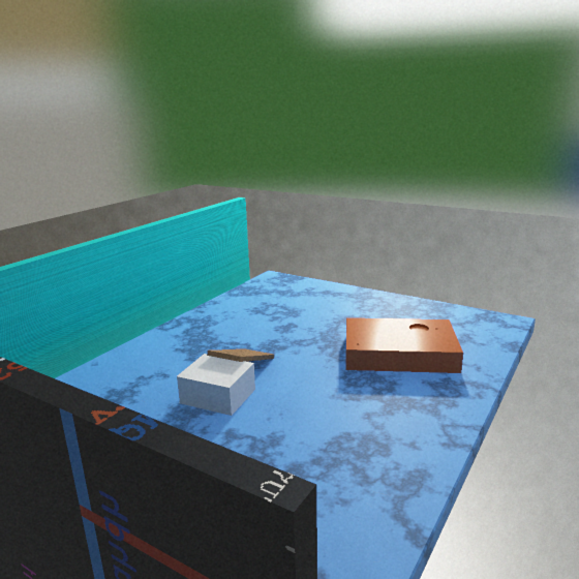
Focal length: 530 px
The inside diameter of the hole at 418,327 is 3 centimeters.
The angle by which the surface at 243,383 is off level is 89°.
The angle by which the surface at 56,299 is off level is 90°.
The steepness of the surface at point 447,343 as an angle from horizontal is 0°.
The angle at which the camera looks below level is 21°.
